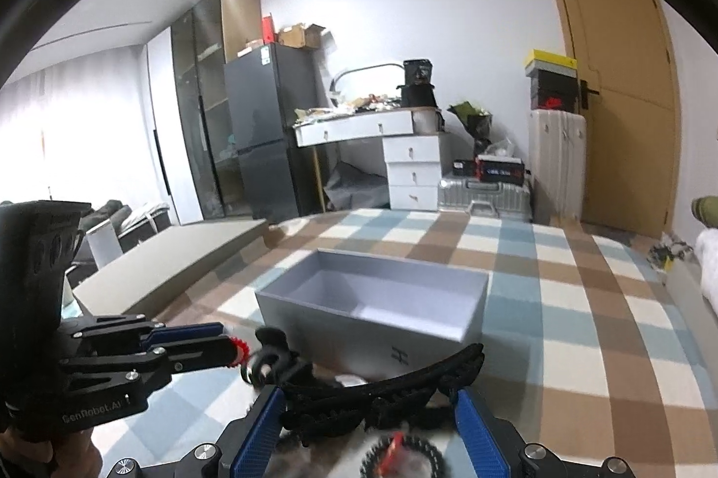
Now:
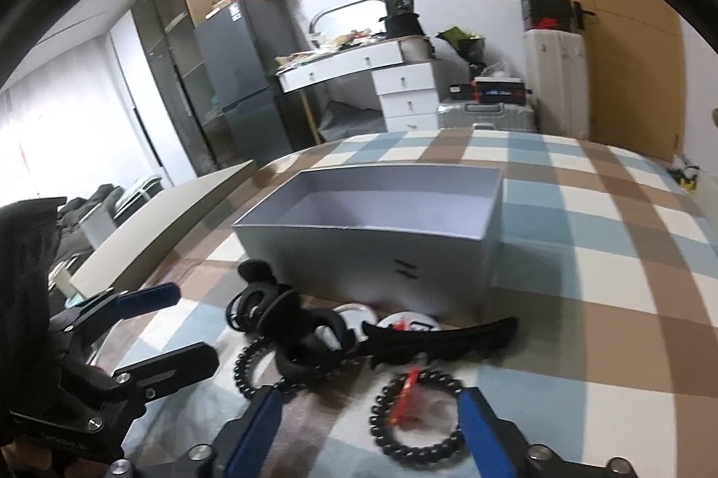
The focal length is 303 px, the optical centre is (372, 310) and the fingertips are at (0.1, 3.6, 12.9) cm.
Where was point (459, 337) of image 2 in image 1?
[436, 410]
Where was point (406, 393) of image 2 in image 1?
[391, 451]
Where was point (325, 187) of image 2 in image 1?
[335, 267]
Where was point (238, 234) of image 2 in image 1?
[258, 300]
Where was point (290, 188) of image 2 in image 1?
[305, 265]
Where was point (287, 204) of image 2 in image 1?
[301, 278]
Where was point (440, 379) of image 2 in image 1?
[419, 444]
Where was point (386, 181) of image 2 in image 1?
[389, 272]
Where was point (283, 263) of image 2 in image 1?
[294, 333]
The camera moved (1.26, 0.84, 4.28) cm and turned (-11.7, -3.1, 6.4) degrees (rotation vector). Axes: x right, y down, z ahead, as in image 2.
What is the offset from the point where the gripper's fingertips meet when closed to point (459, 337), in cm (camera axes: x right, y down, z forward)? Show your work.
In image 1: (436, 410)
Lens distortion: small
Without the rotation = (436, 410) rotated by (11.7, 3.1, -6.4) degrees = (457, 338)
Shift in x = 457 - 459 = -2 px, too small to triangulate
Depth by eye ~ 15.5 cm
Right of the camera ~ 4.6 cm
Down from the camera ~ 1.4 cm
Offset = (right, down, depth) - fingertips = (4.6, 1.4, 15.5) - (0.1, 3.6, 12.9) = (4.5, -2.2, 2.6) cm
Between the fingers? no
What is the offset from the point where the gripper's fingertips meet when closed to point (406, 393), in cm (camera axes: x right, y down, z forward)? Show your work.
In image 1: (391, 451)
Lens distortion: too large to triangulate
Depth by eye ~ 13.5 cm
Right of the camera = (x - centre x) * depth / focal length = (406 - 372) * 13.5 / 303 = 1.5 cm
Down from the camera = (y - centre y) * depth / focal length = (393 - 310) * 13.5 / 303 = 3.7 cm
Offset = (right, down, depth) - fingertips = (1.5, 3.7, 13.5) - (0.1, 3.6, 12.9) = (1.4, 0.1, 0.6) cm
Between the fingers? maybe
